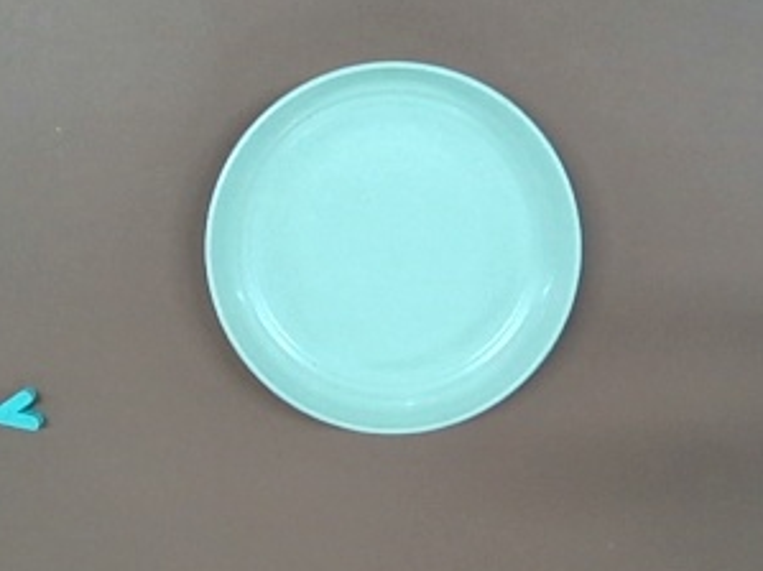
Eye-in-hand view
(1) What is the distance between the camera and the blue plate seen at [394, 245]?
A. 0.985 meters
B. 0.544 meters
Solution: B
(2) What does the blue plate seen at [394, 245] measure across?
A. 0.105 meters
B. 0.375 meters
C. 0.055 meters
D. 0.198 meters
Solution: D
